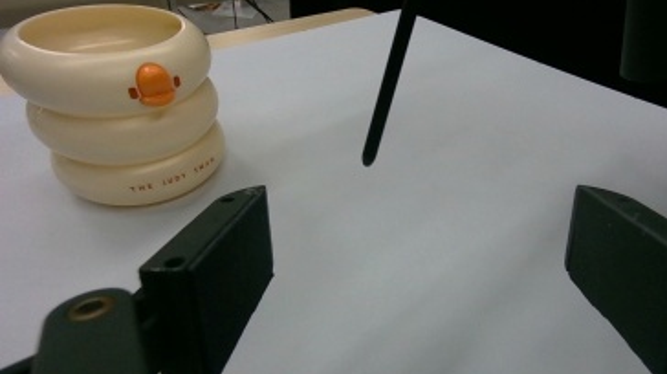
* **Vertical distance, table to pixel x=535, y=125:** 0.0 inches
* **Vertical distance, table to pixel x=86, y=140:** 2.2 inches
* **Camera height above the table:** 7.6 inches
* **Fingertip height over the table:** 4.6 inches
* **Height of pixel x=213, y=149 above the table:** 1.0 inches
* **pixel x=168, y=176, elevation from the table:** 1.0 inches
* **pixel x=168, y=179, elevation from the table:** 0.9 inches
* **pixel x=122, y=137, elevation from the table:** 2.3 inches
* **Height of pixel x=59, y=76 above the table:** 3.6 inches
